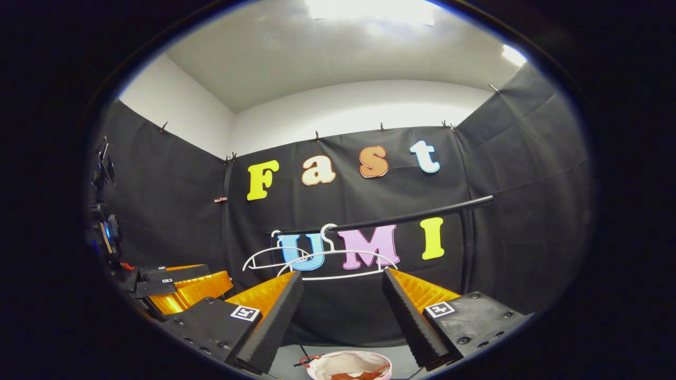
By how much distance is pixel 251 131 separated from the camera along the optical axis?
1818mm

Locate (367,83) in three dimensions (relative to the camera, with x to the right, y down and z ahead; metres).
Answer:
(0.382, -1.734, 1.824)

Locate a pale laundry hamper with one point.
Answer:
(322, 370)

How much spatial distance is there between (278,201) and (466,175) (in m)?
1.363

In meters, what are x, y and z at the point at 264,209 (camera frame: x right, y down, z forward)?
(-0.522, 0.123, 1.085)

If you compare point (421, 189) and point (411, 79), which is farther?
point (411, 79)

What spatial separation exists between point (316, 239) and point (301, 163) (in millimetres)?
609

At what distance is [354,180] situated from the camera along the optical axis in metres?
1.085

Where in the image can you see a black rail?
(402,219)

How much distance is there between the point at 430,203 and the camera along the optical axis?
96.8 centimetres

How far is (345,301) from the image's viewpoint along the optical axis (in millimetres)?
850

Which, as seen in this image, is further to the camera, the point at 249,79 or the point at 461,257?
the point at 249,79

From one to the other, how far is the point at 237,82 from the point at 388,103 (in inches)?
79.20

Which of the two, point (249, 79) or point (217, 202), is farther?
point (249, 79)

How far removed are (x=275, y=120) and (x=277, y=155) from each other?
3.251 feet

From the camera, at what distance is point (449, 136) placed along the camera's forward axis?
3.629 ft

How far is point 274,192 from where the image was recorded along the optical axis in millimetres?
1114

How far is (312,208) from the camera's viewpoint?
106.5 centimetres

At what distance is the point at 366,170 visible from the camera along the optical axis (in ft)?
3.593
